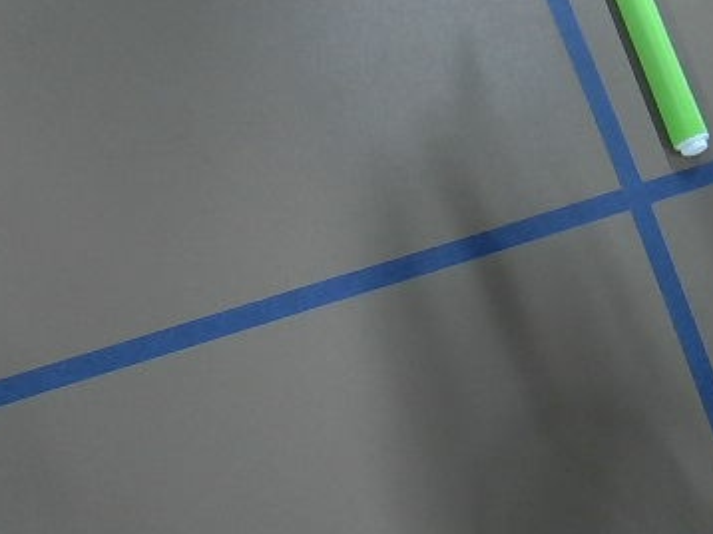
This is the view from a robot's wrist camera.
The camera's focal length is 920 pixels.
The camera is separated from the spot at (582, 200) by 405 mm.
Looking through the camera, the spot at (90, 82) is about 396 mm away.
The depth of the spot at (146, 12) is 405 mm.
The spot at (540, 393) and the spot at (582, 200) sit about 88 mm from each other.
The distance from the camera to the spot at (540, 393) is 383 mm.
